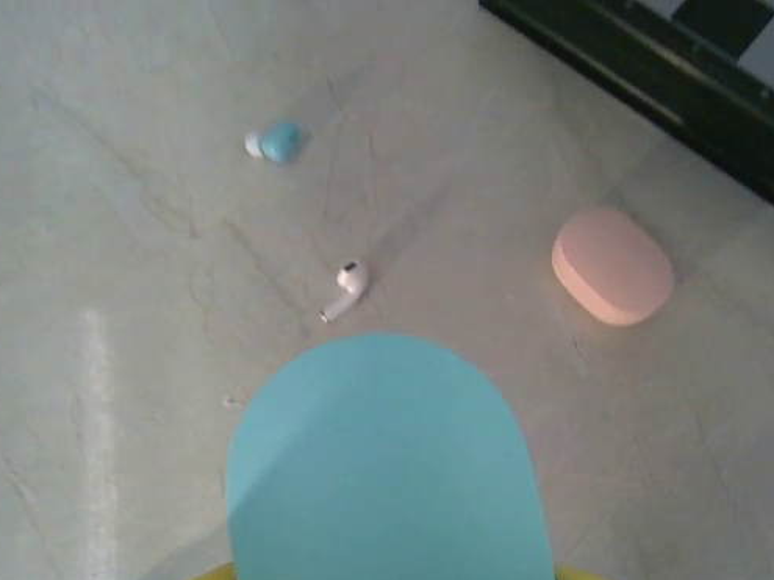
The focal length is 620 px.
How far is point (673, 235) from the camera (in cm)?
31.6
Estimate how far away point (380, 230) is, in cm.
31.2
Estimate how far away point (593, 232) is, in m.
0.29
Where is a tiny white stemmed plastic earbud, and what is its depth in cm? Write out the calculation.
Location: (349, 291)
Endpoints: (335, 317), (359, 263)
Size in pixels = √((359 - 335)² + (317 - 263)²) = 59 px
Real size ≈ 2.9 cm
Depth = focal length · real size / size in pixels = 620 · 2.9 / 59 = 30.5 cm
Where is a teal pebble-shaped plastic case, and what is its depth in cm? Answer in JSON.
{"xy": [387, 530], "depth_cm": 7.6}
